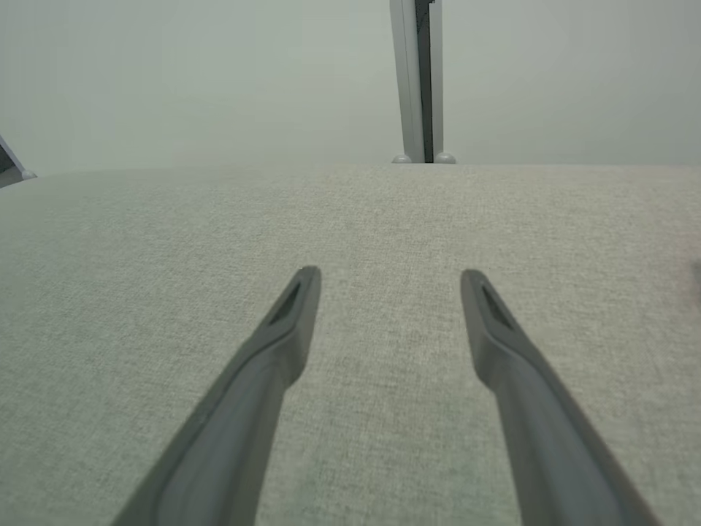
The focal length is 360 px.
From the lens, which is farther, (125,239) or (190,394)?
(125,239)

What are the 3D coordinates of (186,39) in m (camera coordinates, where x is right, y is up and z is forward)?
(-0.280, 0.385, 0.635)

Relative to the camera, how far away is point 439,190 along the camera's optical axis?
11.20 inches

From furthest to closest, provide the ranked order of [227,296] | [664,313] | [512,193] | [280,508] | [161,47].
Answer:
[161,47] → [512,193] → [227,296] → [664,313] → [280,508]

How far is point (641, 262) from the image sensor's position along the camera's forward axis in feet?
0.584

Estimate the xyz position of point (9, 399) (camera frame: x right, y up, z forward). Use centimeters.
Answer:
(-17.0, -6.9, 19.2)

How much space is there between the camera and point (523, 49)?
1.591ft

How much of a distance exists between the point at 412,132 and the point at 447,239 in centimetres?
44.9

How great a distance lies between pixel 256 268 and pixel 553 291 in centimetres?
17.6

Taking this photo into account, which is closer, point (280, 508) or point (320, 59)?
point (280, 508)

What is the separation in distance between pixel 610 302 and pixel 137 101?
87.4 cm

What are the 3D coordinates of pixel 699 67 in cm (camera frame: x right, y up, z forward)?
(47.9, 27.1, 41.9)

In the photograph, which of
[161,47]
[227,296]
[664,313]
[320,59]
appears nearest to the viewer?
[664,313]

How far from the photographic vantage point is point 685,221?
200mm

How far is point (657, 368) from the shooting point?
0.434 feet

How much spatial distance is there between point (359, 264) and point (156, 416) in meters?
0.125

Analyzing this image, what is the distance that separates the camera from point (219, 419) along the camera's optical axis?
6.6cm

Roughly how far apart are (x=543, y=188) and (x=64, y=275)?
1.194 feet

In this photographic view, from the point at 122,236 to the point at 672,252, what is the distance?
39.2cm

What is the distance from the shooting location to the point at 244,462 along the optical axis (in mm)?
63

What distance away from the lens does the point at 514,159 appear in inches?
23.16

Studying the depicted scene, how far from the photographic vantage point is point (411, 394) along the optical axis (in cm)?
14.8

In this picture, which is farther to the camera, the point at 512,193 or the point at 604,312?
the point at 512,193
